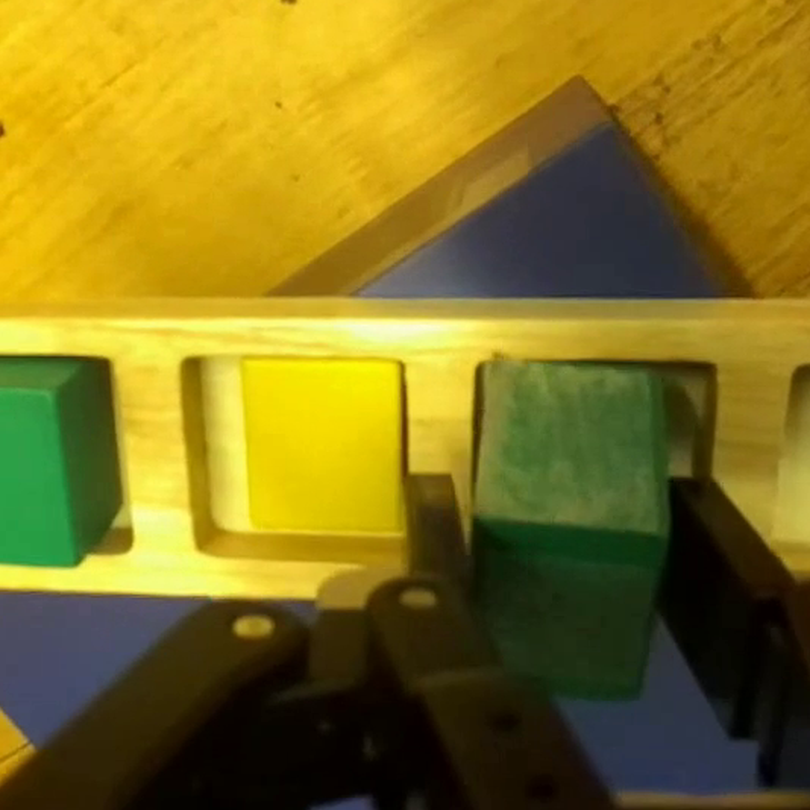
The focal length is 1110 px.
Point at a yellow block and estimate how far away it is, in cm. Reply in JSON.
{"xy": [320, 402], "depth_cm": 18.4}
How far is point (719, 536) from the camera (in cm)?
14.9
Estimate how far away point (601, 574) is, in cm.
15.5
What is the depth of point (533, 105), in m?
0.30
